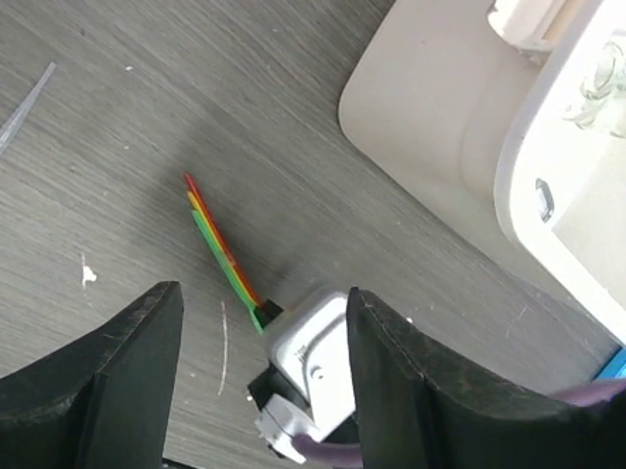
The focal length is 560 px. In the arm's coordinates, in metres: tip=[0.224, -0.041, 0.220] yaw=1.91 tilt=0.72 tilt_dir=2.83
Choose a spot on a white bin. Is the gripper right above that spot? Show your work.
White bin: pixel (454, 103)
Spot straight below the gripper: (99, 159)
Offset right in the picture: about 0.154 m
Offset up in the picture: about 0.037 m
Picture right, in the arm's axes = (cos(yaw), sin(yaw)) = (cos(1.91), sin(1.91)) = (-0.333, 0.943)
Picture up, in the arm's axes = (-sin(yaw), cos(yaw)) = (-0.943, -0.333)
Move = offset right * picture right + offset up * picture up = 0.154 * (-0.333, 0.943) + 0.037 * (-0.943, -0.333) = (-0.086, 0.133) m
Goal = tip + move = (0.224, -0.041) + (-0.086, 0.133) = (0.138, 0.092) m
Distance to move = sqrt((-0.086)^2 + 0.133^2) = 0.158 m
Lined up (within 0.02 m)? 0.158 >= 0.02, so no
